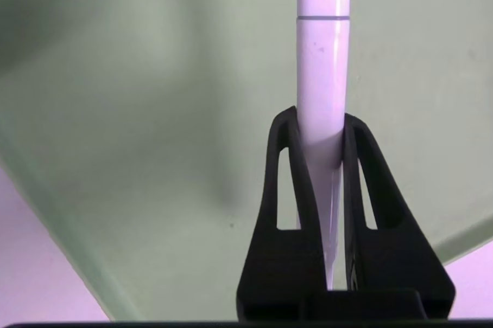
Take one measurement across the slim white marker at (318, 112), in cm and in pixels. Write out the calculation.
True span: about 1.5 cm
Opposite edges: (297, 112), (344, 112)
Span in pixels = 344 - 297 = 47 px
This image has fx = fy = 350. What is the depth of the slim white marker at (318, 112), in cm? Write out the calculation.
Distance = focal length * true span / span in pixels = 350 * 1.5 / 47 = 11.2 cm
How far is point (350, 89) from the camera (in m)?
0.214
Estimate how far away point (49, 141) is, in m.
0.199
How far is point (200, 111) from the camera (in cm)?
20.6
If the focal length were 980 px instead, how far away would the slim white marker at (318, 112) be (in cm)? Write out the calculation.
Distance = focal length * true span / span in pixels = 980 * 1.5 / 47 = 31.3 cm
